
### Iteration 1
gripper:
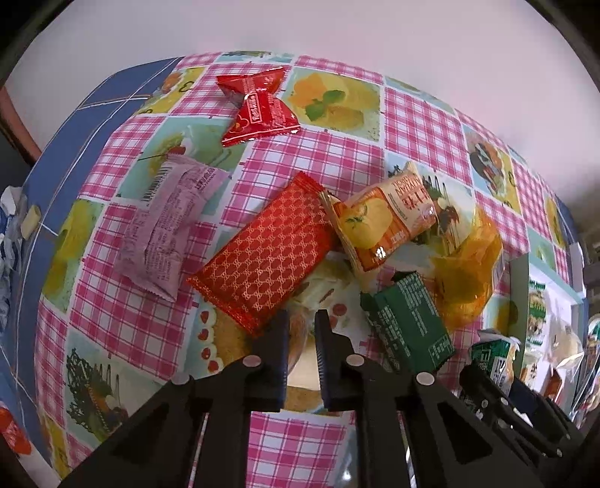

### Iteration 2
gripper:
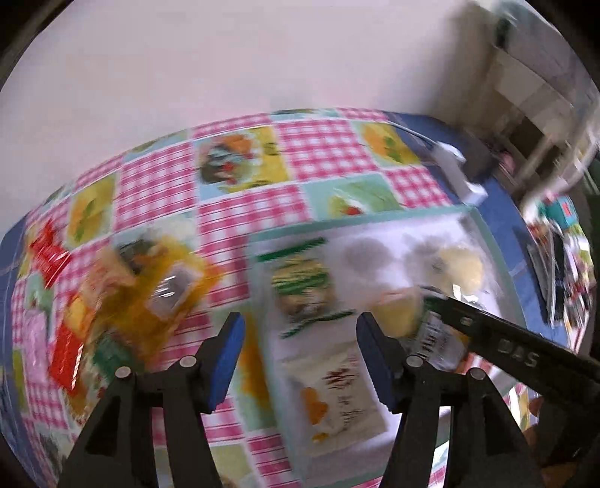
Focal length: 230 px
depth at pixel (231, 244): 23.0 cm
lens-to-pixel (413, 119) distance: 39.3 cm
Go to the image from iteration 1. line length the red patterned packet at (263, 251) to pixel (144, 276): 8.1 cm
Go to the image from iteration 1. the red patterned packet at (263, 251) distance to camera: 15.0 cm
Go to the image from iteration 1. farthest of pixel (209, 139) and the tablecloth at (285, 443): pixel (209, 139)
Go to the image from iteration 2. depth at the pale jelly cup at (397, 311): 17.7 cm
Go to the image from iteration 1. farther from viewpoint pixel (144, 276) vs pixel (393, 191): pixel (393, 191)
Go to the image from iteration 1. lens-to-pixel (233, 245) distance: 14.8 cm
